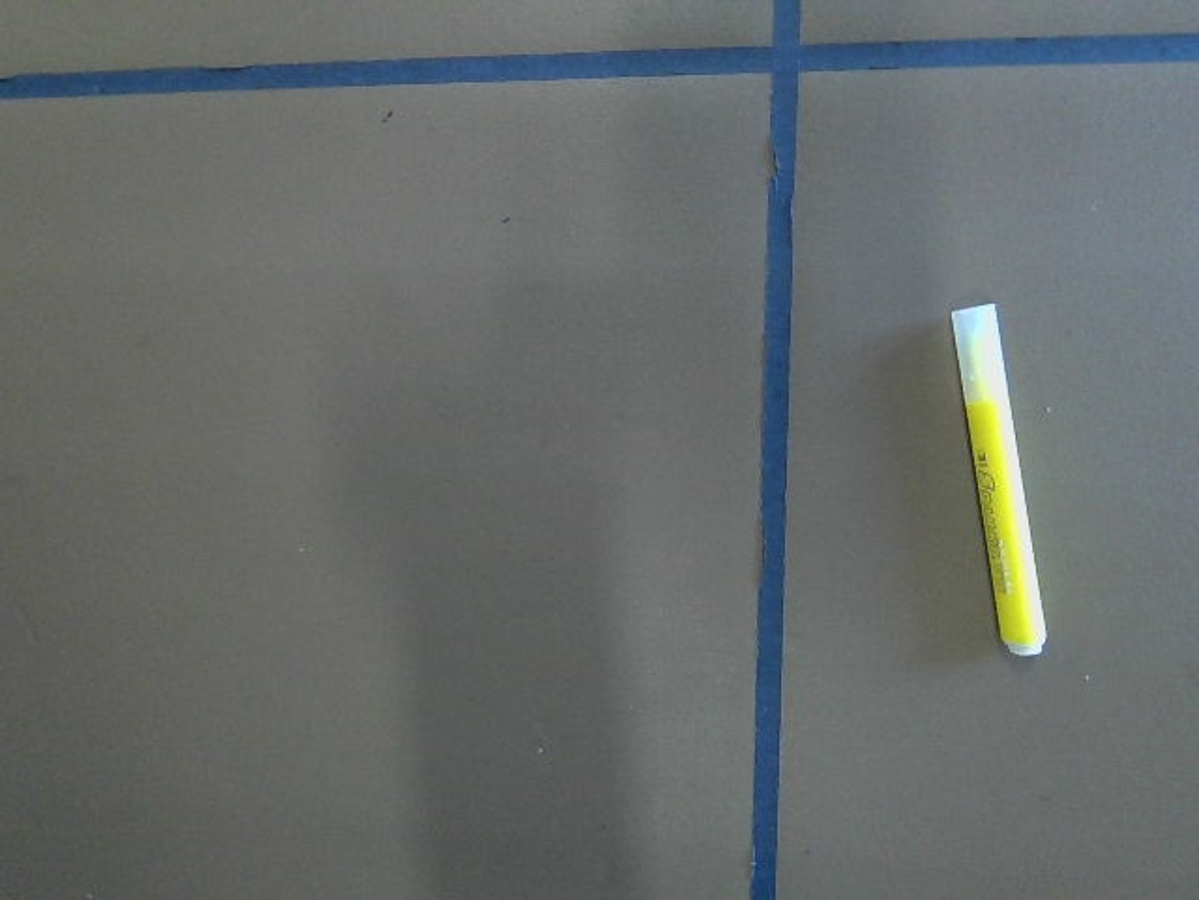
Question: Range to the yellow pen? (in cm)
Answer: roughly 32.6 cm

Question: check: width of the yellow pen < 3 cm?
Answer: yes

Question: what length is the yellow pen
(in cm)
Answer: roughly 13.3 cm

